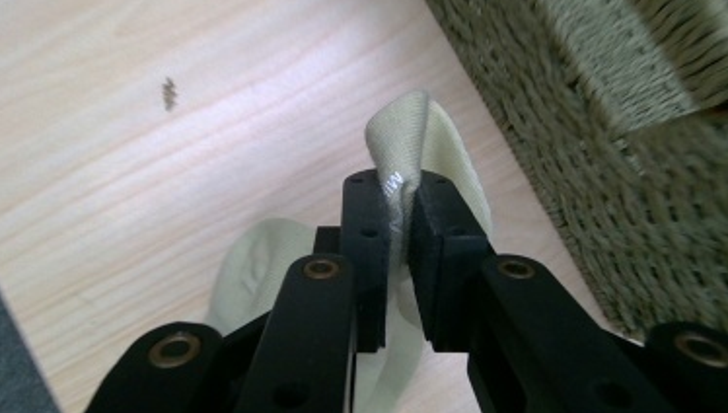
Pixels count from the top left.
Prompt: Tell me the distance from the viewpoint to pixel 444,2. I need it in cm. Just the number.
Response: 19.4

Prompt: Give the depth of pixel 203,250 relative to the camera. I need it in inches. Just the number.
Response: 7.9

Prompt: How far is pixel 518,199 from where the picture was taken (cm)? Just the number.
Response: 20.5

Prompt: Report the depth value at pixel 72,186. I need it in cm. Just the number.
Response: 20.0

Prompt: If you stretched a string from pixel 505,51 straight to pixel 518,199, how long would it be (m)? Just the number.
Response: 0.071

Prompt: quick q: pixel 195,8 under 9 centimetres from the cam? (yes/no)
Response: no

